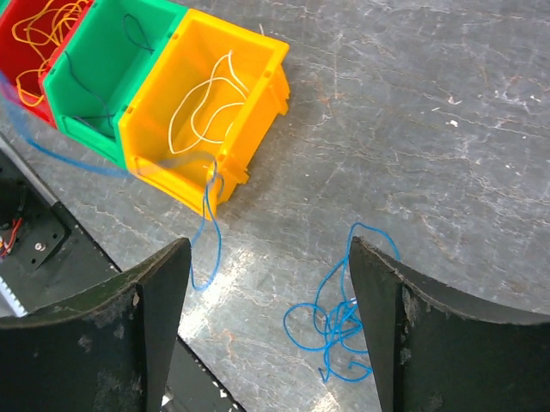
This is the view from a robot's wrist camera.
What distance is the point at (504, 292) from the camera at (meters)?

I'd say 0.294 m.

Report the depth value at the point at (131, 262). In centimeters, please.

Estimated at 38.4 cm.

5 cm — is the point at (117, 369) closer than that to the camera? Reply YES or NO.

NO.

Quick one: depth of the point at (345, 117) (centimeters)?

The depth is 36.2 cm.

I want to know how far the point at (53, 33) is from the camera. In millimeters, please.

Estimated at 439 mm.

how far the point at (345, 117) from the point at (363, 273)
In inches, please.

Just about 10.5 in.

